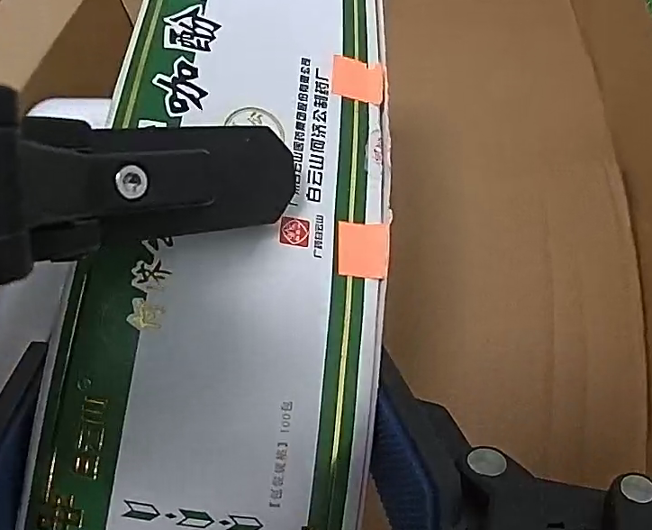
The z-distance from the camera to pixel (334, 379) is 10 centimetres.
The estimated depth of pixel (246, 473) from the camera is 9 centimetres.
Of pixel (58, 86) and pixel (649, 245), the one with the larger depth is pixel (58, 86).
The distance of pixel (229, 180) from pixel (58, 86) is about 22 centimetres.
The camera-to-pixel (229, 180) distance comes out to 9 centimetres.
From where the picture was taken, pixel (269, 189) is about 10 centimetres away.
